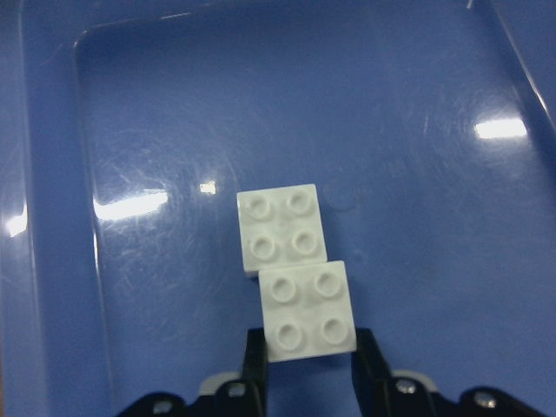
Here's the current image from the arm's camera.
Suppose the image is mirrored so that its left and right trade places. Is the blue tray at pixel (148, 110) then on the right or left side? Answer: right
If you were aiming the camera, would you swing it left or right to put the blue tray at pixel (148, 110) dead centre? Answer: left
